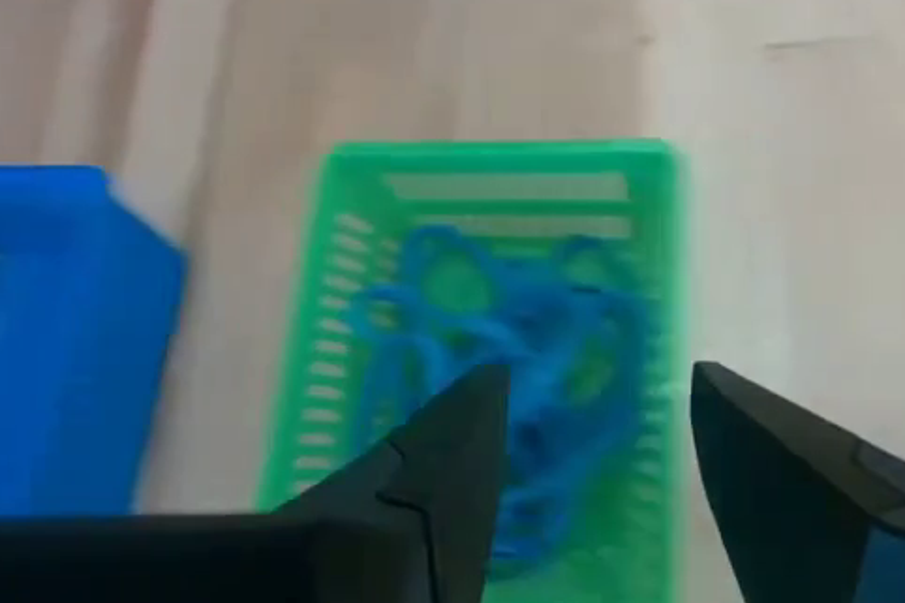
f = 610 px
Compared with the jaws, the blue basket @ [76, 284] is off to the left.
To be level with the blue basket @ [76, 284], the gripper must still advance 8.5 centimeters.
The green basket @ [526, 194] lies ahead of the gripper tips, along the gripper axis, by 10.0 centimeters.
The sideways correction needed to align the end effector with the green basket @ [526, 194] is 1.6 centimeters to the left.
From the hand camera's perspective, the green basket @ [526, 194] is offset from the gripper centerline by 1.3 centimeters up.
